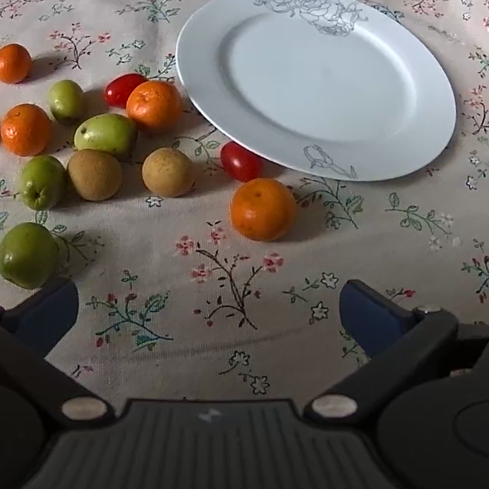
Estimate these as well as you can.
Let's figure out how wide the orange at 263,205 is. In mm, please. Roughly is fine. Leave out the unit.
33

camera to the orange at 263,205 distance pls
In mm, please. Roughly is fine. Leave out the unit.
207

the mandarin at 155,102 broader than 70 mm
nope

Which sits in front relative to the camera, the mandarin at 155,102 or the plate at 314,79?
mandarin

